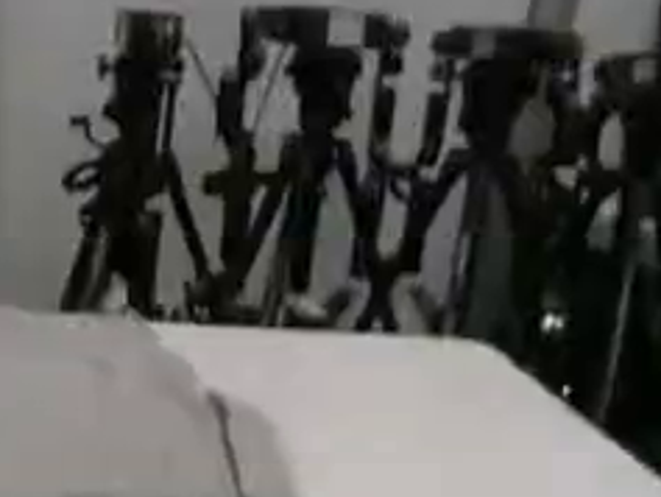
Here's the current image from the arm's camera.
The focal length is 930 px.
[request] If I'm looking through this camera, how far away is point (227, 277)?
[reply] 4.4 feet.
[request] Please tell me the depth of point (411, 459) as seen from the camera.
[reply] 1.9 feet.
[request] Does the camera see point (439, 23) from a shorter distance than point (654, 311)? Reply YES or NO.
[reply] NO.
